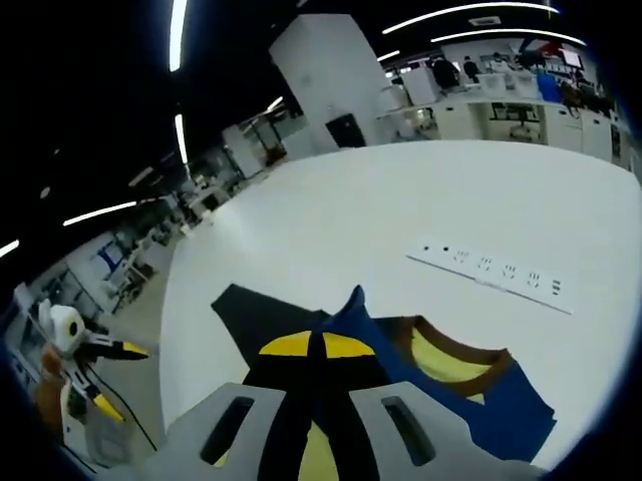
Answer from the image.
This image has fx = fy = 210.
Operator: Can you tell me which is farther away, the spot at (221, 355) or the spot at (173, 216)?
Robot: spot at (173, 216)
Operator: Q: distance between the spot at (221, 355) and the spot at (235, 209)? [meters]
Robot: 1.04
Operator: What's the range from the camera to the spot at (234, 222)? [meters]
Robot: 1.00
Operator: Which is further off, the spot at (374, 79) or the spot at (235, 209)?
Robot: spot at (374, 79)
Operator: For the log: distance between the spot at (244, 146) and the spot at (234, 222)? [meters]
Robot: 4.68
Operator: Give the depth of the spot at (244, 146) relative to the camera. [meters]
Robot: 4.82
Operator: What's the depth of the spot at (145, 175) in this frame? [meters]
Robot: 3.92
